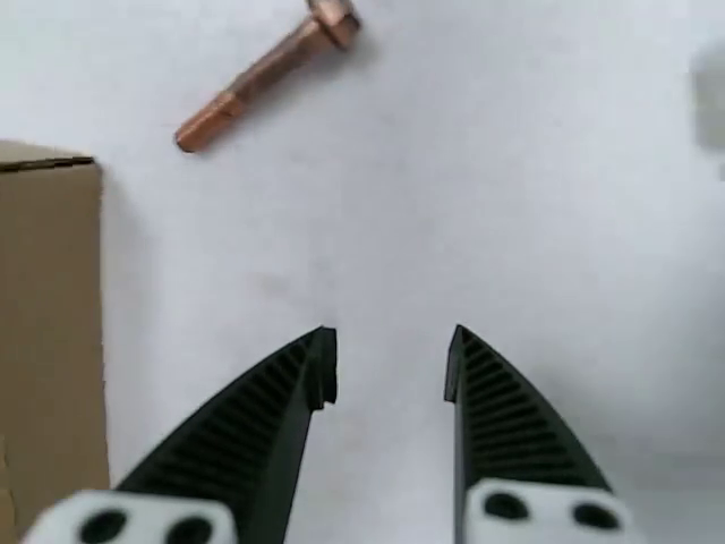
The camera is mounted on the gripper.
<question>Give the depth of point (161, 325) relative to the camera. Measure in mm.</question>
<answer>222</answer>
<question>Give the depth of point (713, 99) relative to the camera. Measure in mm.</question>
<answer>153</answer>
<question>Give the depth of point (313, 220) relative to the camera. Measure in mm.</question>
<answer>191</answer>
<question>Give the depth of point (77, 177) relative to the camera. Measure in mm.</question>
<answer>185</answer>
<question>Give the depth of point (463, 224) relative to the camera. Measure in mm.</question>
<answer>179</answer>
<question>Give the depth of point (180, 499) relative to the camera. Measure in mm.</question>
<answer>78</answer>
